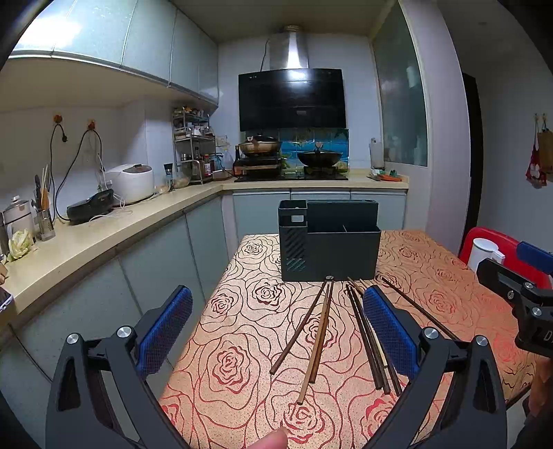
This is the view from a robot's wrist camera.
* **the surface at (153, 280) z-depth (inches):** 27.1
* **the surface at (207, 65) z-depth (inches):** 52.1
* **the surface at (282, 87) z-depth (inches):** 56.1
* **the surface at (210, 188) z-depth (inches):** 46.4
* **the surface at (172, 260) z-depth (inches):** 32.1
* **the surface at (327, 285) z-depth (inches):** 17.1
